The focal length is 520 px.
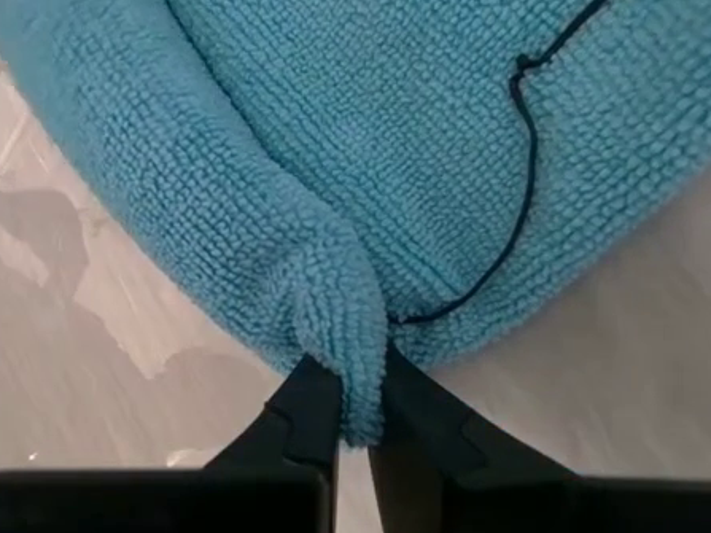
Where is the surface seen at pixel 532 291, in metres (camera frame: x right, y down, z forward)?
(0.036, 0.005, 0.108)

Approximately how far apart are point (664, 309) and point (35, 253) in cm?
19.0

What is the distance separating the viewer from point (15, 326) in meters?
0.19

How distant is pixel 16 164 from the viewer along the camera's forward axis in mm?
175

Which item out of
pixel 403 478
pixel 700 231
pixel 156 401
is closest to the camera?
pixel 403 478

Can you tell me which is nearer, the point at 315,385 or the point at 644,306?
the point at 315,385

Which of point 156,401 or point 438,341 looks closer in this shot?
point 438,341

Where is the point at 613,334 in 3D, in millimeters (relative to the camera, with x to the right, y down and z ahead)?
(51, 14, 106)

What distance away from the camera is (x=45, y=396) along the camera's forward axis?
185mm

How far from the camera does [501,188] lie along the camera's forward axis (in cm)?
11.0

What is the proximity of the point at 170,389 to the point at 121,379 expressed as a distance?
2.3 cm

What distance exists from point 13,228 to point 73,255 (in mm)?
36

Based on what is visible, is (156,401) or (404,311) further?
(156,401)

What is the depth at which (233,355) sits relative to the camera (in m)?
0.14

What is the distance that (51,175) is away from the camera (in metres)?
0.17

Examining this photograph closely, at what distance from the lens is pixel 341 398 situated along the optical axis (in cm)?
7.9

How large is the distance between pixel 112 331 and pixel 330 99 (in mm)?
103

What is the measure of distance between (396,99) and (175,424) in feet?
0.37

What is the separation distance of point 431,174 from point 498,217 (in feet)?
0.06

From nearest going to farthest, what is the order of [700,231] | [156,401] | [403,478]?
1. [403,478]
2. [700,231]
3. [156,401]

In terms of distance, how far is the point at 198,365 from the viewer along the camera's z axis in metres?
0.15

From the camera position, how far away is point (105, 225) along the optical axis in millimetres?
158

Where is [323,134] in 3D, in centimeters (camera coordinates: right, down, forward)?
(-0.8, -3.2, 12.3)
